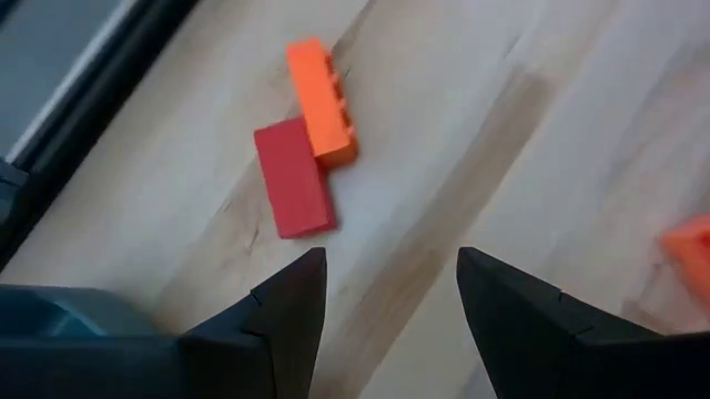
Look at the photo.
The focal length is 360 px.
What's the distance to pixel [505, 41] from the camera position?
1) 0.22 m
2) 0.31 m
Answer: 1
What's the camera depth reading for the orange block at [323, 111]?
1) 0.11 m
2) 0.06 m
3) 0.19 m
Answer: 3
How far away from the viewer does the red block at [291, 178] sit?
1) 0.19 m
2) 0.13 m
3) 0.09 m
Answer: 1
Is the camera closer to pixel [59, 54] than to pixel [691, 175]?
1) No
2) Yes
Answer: 1
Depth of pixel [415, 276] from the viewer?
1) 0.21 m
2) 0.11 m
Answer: 1
